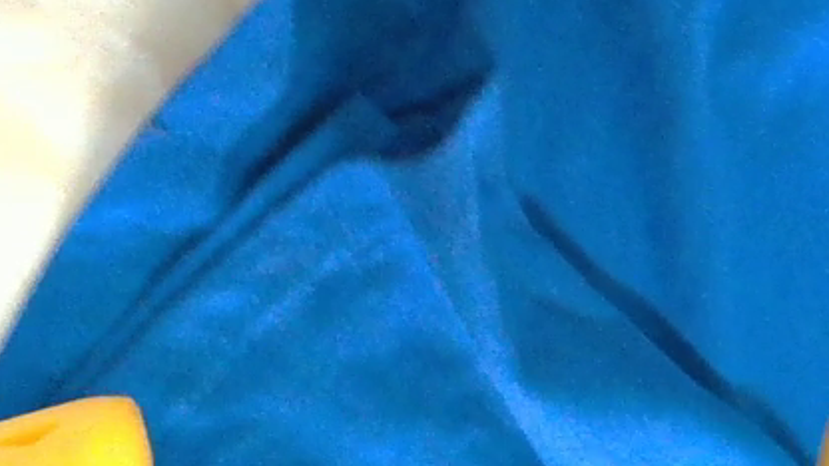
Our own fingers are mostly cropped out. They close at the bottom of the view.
- distance, fingertips to the blue cloth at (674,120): 11.6 centimeters
